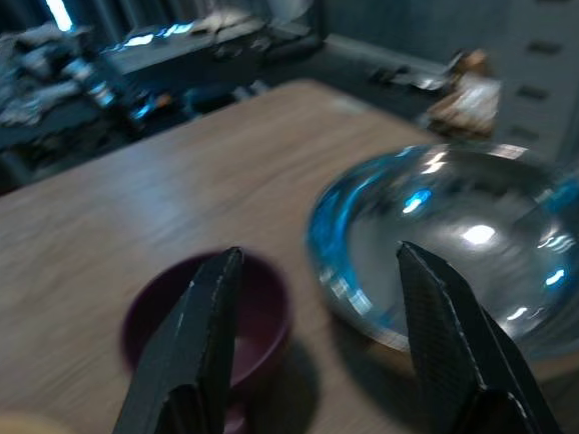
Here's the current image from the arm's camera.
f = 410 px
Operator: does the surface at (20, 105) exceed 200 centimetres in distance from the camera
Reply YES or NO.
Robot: NO
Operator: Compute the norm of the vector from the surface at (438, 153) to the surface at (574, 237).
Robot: From the surface at (438, 153) to the surface at (574, 237) it is 9.9 centimetres.
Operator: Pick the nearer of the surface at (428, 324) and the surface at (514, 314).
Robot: Of the surface at (428, 324) and the surface at (514, 314), the lower depth value goes to the surface at (428, 324).
